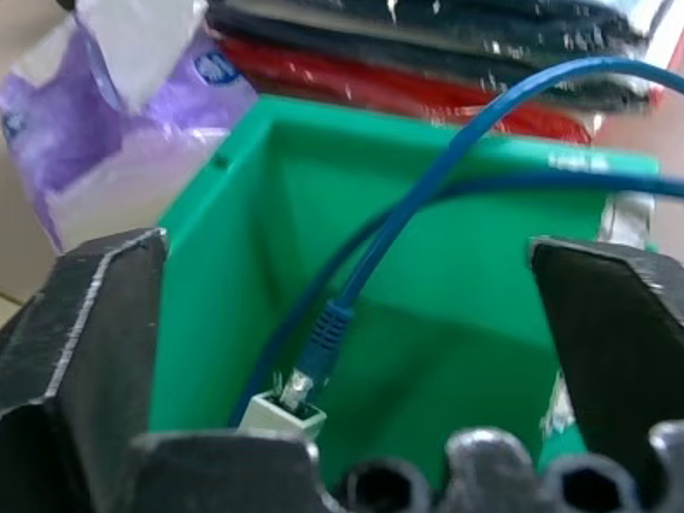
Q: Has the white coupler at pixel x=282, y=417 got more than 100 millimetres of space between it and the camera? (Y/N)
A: Y
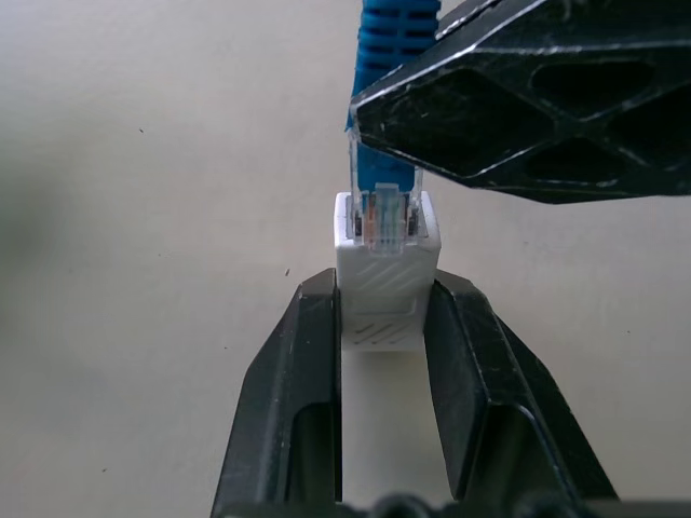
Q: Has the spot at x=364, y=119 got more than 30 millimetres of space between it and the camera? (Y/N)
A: Y
